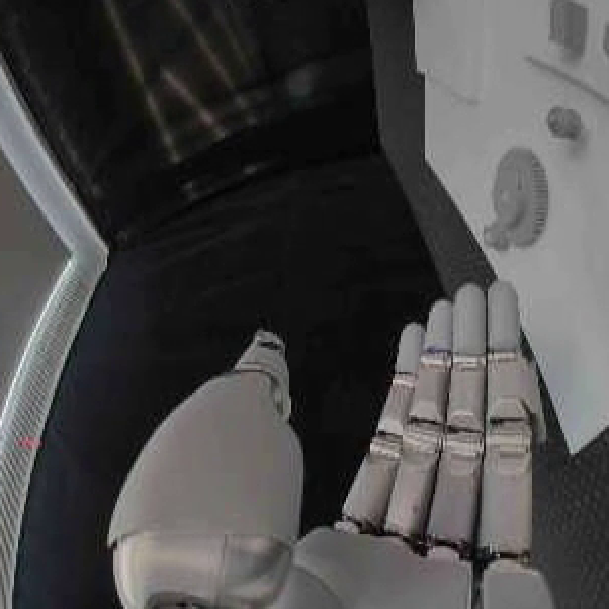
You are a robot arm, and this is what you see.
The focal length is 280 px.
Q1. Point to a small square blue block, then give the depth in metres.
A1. No small square blue block in view

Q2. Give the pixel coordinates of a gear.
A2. (520,195)

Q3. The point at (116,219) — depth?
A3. 1.650 m

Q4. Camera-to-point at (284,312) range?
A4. 0.859 m

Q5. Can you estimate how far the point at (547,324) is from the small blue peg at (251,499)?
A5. Not in frame

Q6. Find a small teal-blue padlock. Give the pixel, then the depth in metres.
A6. Small teal-blue padlock not visible

